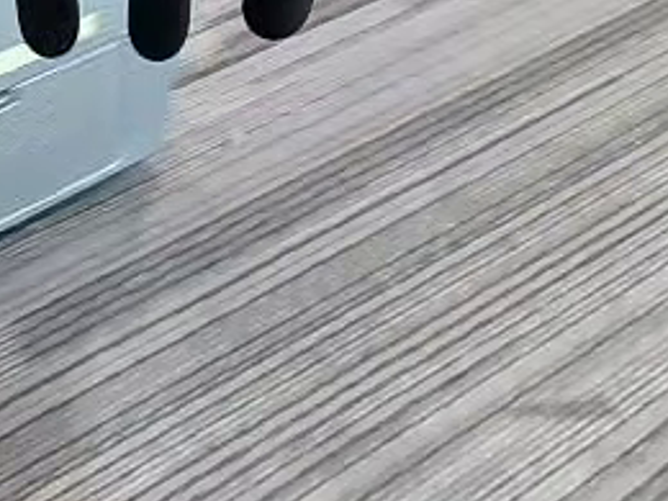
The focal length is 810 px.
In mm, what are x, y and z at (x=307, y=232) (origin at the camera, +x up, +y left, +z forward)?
(14, 21, 628)

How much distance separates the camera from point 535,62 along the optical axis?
2.539 ft

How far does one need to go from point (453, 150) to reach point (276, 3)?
1.716ft

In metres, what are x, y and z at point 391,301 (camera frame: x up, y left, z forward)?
(-0.036, -0.038, 0.614)

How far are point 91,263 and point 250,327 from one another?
0.121 m

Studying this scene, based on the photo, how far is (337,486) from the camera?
53.8cm

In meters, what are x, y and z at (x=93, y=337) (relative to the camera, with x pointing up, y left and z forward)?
(-0.061, 0.160, 0.534)

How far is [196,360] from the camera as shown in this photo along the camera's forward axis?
1.811 feet

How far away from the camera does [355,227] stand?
641 millimetres

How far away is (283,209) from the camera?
0.635m

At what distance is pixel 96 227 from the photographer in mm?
570

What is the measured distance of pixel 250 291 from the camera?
590 millimetres

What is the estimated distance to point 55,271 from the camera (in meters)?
0.543

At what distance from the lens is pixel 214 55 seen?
0.690 m
